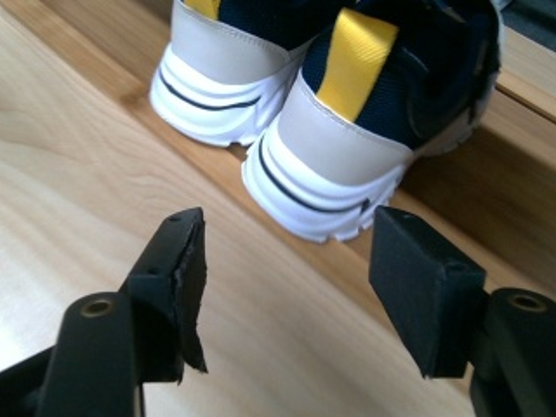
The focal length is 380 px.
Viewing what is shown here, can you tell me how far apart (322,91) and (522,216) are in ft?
0.541

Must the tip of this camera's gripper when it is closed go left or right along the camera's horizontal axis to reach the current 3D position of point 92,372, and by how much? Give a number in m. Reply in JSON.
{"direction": "left", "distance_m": 0.028}

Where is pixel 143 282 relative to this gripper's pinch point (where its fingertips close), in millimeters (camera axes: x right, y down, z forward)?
(-28, 7, -44)

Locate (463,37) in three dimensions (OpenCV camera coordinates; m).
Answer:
(0.072, -0.067, 0.151)

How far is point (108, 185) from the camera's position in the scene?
221 mm

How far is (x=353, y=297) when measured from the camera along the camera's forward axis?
0.208 metres

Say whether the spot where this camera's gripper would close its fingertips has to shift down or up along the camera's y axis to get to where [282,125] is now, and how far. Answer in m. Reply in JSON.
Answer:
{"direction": "up", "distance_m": 0.047}

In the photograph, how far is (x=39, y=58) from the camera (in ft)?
0.855

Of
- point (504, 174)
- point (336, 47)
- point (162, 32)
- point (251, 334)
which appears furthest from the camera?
point (162, 32)

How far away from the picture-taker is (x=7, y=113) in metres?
0.235

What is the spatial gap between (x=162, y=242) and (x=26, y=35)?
0.281 meters

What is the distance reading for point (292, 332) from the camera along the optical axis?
195mm

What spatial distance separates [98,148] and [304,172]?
0.136 metres

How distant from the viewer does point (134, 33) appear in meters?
0.277

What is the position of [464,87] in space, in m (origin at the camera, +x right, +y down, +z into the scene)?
(0.075, -0.049, 0.155)

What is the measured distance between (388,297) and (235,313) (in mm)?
118

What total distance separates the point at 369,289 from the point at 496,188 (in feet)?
0.375

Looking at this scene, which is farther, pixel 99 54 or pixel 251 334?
pixel 99 54

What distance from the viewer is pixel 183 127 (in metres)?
0.219

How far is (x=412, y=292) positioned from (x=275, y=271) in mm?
131

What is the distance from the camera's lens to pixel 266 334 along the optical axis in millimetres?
193

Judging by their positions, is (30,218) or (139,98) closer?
(30,218)

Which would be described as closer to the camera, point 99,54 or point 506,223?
point 506,223

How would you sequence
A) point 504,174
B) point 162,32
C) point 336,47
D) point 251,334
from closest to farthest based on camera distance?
point 336,47, point 251,334, point 504,174, point 162,32

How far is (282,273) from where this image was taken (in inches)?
8.25

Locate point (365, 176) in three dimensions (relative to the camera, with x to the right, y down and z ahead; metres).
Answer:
(0.041, -0.015, 0.183)

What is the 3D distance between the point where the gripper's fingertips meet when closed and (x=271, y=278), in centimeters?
10.0
